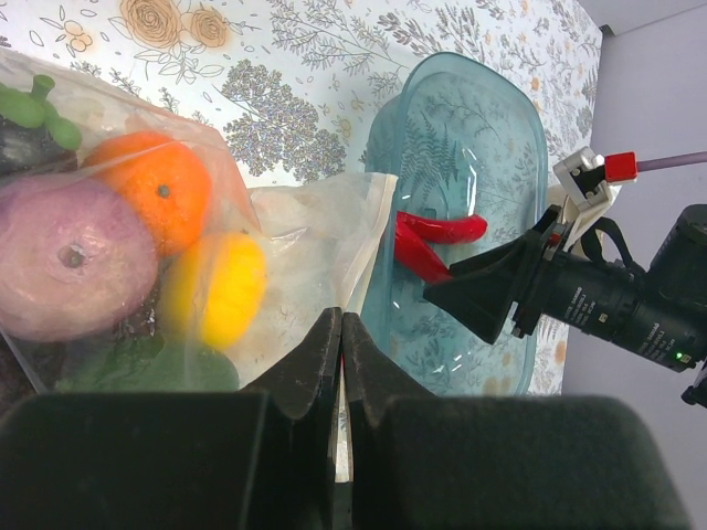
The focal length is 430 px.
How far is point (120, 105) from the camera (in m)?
0.27
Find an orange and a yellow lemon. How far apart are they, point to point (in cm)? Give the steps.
Orange: at (150, 168), depth: about 24.5 cm
Yellow lemon: at (214, 282), depth: about 26.8 cm
Offset in the image plane: about 7.2 cm
Depth offset = 26.8 - 24.5 = 2.3 cm
Straight-line distance = sqrt(offset in the image plane^2 + depth offset^2) = sqrt(7.2^2 + 2.3^2) = 7.6 cm
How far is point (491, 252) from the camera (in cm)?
42.7
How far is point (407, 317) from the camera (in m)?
0.47
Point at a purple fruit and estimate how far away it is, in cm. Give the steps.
Position in the image: (77, 248)
Edge pixels: (78, 180), (78, 336)
Size in pixels = 336 - 180 = 156 px
Real size: about 7.6 cm
Distance = focal length * real size / size in pixels = 430 * 7.6 / 156 = 20.9 cm
